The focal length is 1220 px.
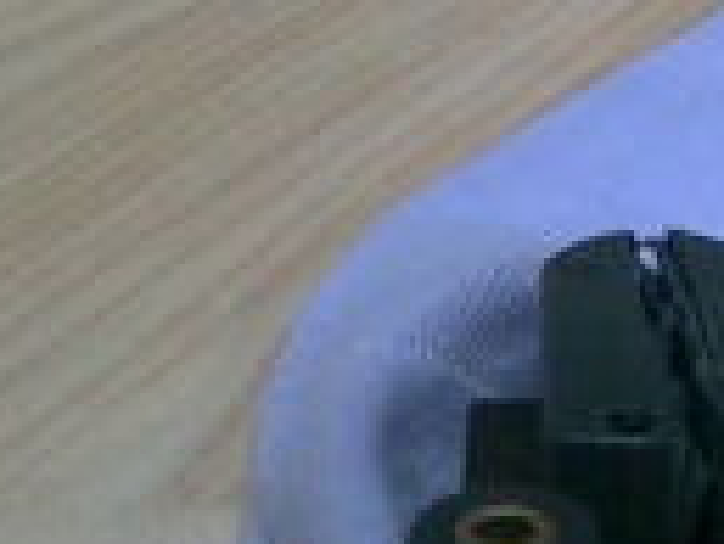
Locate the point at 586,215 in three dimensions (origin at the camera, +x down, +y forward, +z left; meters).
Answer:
(-0.006, 0.121, -0.023)

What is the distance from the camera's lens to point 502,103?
0.14 m

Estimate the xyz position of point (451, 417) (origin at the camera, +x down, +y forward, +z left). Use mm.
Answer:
(12, 100, -8)

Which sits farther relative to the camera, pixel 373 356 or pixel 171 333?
pixel 171 333

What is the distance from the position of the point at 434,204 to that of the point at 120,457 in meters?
0.04

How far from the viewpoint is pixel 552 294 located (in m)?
0.09

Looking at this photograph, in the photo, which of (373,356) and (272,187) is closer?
(373,356)

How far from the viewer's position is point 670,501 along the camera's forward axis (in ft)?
0.24

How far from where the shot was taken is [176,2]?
0.14 metres

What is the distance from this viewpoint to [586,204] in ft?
0.40

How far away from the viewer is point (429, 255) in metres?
0.12

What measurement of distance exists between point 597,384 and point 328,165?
6.1 cm

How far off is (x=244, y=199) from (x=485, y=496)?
0.221 feet

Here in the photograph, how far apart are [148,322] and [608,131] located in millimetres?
52

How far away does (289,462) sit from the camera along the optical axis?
10.7 cm

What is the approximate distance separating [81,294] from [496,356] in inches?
1.82

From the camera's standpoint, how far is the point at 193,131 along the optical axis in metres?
0.14

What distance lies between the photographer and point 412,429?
100mm

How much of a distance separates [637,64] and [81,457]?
0.248 ft

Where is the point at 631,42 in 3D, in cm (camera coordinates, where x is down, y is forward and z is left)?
(-2.8, 14.3, -3.2)
